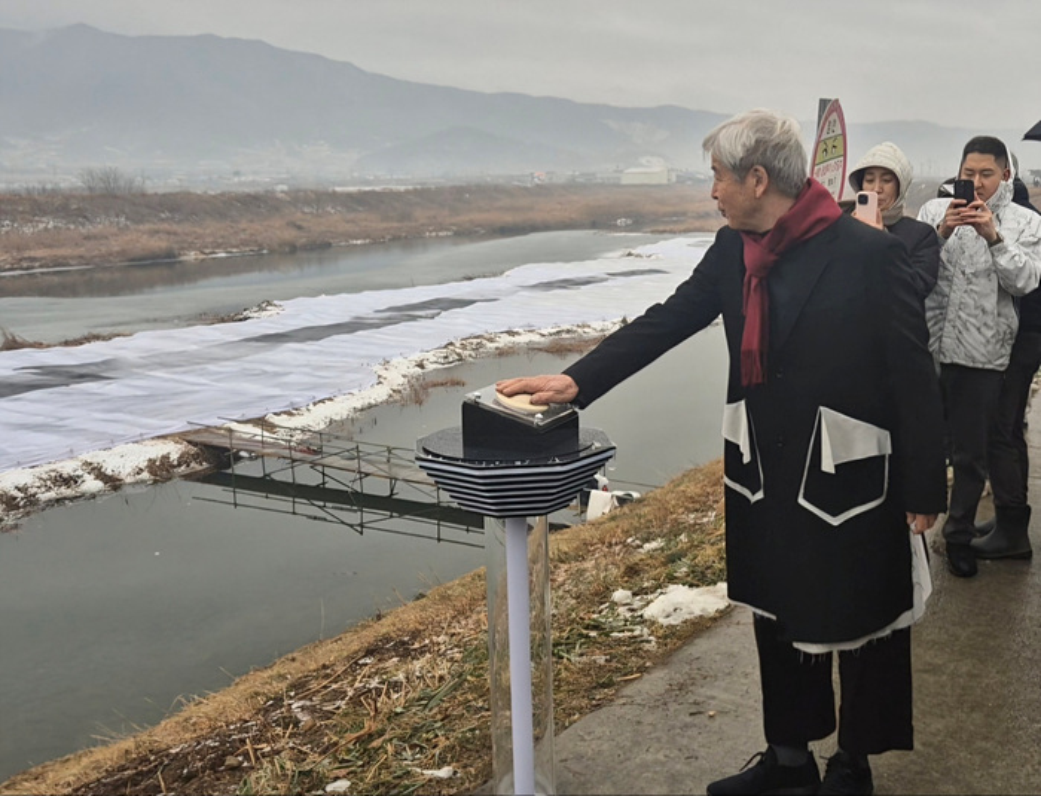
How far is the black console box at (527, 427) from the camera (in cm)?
218.4
